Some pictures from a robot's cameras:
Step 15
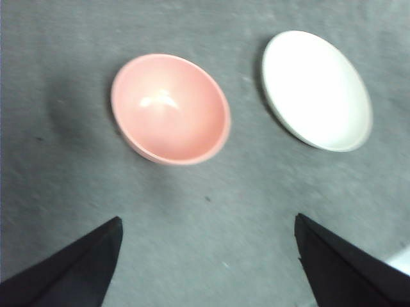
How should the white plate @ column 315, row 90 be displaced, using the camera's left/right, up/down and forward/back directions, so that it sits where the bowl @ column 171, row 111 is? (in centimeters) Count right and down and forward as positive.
(-22, 5, -13)

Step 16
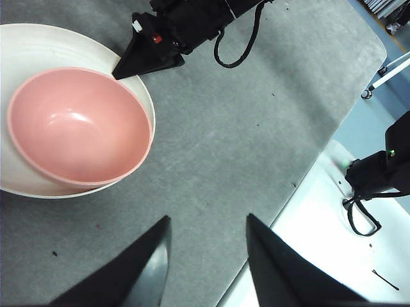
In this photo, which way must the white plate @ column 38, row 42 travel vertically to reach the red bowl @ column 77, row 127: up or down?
down

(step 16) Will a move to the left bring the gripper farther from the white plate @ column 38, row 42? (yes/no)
no

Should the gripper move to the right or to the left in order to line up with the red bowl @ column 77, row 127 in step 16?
left

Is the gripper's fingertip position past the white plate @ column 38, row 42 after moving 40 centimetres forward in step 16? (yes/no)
yes

